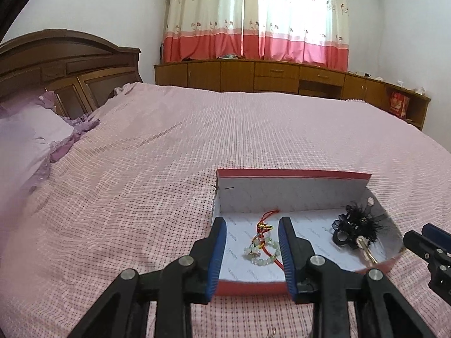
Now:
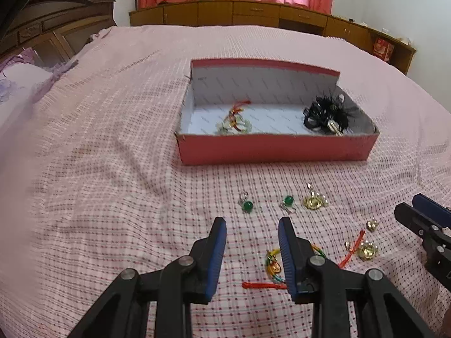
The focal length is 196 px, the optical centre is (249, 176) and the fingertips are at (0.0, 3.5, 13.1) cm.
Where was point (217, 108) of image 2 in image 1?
[245, 219]
